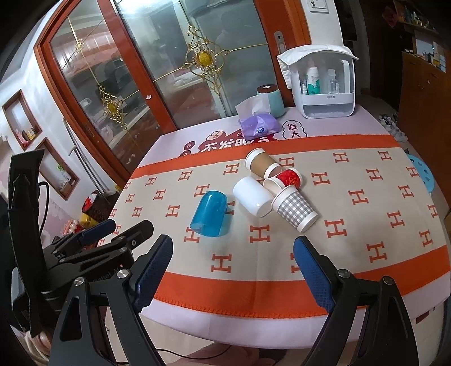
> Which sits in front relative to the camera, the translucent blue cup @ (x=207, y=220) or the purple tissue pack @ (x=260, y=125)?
The translucent blue cup.
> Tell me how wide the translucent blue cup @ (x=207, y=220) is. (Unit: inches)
2.8 in.
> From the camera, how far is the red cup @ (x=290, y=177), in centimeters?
39.5 cm.
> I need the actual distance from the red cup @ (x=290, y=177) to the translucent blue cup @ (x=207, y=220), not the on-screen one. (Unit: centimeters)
22.1 cm.
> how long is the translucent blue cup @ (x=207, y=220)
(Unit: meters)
0.116 m.
